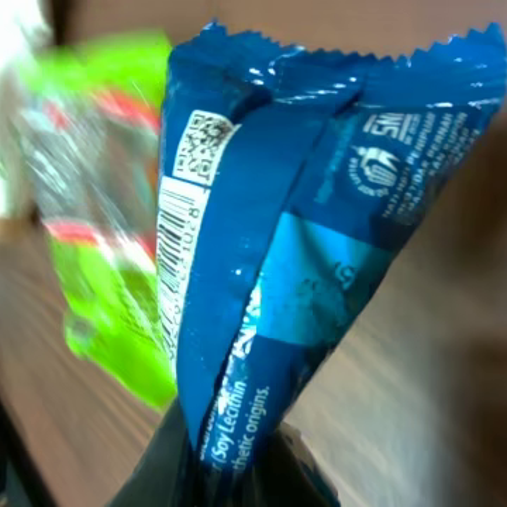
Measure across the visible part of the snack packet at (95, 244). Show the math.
Physical size ≈ 19.4 cm
Edge pixels: (93, 42), (97, 363)
Apparent size = sqrt((97 - 93)^2 + (363 - 42)^2) = 321 px
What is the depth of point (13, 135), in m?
0.314
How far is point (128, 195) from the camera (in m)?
0.212
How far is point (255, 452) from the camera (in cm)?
6.5
